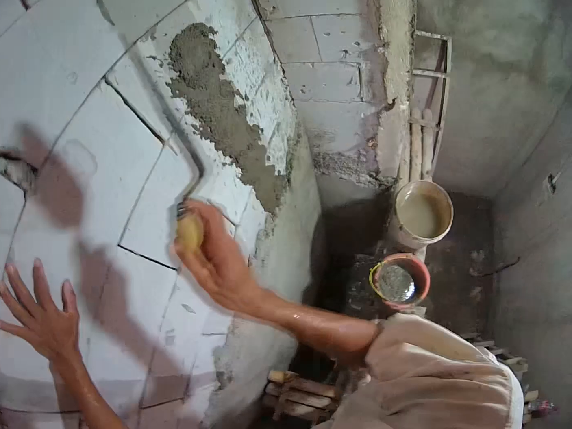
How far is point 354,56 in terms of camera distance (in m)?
0.740

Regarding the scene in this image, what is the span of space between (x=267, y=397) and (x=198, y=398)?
91.4 cm

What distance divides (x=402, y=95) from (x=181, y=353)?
3.822 ft

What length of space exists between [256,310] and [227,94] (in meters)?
0.570

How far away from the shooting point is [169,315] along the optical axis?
1.780 ft

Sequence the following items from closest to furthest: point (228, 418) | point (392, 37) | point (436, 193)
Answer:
point (392, 37) < point (228, 418) < point (436, 193)

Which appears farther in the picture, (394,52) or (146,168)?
(394,52)

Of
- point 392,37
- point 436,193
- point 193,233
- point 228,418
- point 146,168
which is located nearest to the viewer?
point 193,233

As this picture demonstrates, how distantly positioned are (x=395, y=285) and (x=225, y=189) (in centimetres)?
103.7

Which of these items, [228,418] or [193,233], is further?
[228,418]

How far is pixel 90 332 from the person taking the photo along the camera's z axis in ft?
1.037

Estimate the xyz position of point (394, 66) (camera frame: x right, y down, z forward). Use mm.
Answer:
(385, -517, 703)

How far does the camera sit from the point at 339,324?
1.053ft

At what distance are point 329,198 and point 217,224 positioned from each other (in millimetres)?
1601

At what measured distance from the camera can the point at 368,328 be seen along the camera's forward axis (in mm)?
331

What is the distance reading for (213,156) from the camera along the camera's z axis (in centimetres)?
62.0

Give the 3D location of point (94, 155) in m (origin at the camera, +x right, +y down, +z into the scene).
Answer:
(-0.306, -0.095, 0.305)

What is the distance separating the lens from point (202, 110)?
53.2cm

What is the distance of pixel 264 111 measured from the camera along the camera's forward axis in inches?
33.59

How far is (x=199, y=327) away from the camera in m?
0.670

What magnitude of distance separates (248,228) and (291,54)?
26.80 inches

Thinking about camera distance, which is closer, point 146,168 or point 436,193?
point 146,168

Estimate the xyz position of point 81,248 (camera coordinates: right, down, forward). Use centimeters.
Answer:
(-33.0, 5.5, 30.2)
